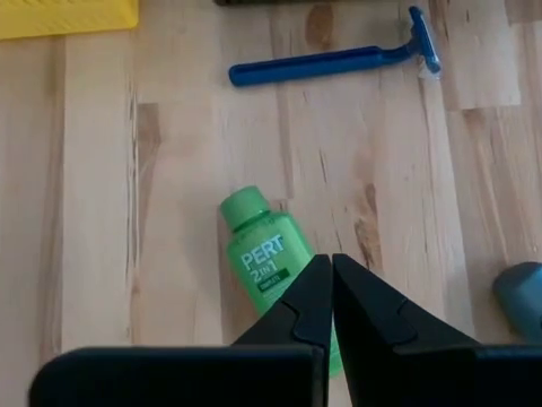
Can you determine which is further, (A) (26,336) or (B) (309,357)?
(A) (26,336)

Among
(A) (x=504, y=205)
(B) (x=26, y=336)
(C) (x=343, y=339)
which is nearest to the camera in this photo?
(C) (x=343, y=339)

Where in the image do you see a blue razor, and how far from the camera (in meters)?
(326, 62), 0.200 meters

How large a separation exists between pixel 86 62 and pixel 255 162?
120 millimetres

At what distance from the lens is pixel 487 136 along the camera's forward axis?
19.2 centimetres

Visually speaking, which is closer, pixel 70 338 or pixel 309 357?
pixel 309 357

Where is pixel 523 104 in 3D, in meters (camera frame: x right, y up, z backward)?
(0.141, 0.055, -0.192)

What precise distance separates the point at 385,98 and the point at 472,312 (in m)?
0.12

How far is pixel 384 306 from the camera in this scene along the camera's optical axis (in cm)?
6.9

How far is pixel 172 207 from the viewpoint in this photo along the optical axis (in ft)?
0.68

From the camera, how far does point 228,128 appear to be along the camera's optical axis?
0.689 feet

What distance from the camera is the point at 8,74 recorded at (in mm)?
231

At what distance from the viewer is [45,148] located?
0.22 metres

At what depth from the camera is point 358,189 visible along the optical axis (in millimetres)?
196

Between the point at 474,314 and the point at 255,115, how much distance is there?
6.24 inches

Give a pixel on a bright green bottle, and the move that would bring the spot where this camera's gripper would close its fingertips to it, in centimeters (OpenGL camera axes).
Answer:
(265,262), offset (-2.2, -0.9, -6.4)

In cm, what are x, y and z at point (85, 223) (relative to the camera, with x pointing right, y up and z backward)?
(-10.3, -1.1, -21.3)

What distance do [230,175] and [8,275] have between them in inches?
5.34

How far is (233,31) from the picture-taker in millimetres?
218
